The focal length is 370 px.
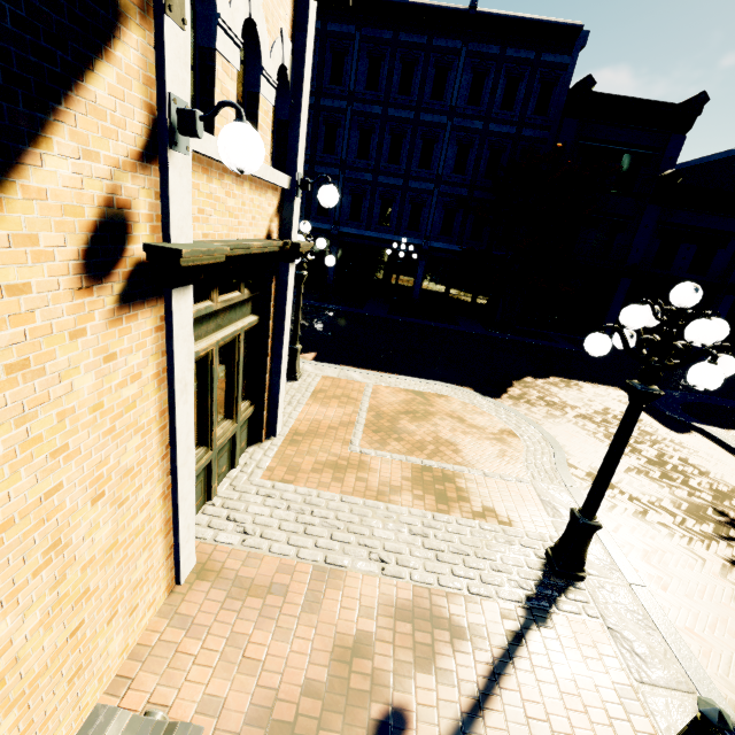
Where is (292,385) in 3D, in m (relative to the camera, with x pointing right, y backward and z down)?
(-1.81, -8.83, 0.43)

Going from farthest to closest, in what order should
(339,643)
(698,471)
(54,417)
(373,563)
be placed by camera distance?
(698,471) → (373,563) → (339,643) → (54,417)

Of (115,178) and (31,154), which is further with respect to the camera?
(115,178)

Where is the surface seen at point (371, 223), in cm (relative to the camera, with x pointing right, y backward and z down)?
(22, -1986, -779)

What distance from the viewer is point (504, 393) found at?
10930mm

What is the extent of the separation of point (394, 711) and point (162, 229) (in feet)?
14.0

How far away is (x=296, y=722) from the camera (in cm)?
293

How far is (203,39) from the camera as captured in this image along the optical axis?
3.01 metres

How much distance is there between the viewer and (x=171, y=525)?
3.54 m

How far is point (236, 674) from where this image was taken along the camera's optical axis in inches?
125

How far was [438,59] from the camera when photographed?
17281mm

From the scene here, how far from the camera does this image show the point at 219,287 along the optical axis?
4234mm

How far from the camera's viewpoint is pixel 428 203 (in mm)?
19453

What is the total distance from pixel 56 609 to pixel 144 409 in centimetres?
131

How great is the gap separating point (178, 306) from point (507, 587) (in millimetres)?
4681

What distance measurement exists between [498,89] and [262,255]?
19.0 m

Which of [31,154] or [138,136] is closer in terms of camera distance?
[31,154]

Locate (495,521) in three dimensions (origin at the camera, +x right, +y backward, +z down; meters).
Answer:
(1.90, -5.46, 2.30)

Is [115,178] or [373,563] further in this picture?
[373,563]

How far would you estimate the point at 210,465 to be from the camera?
4.77m

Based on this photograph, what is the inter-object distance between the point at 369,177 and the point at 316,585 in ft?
64.1

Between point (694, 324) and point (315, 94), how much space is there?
2055 cm

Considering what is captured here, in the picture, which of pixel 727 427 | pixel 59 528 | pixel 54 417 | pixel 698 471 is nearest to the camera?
pixel 54 417
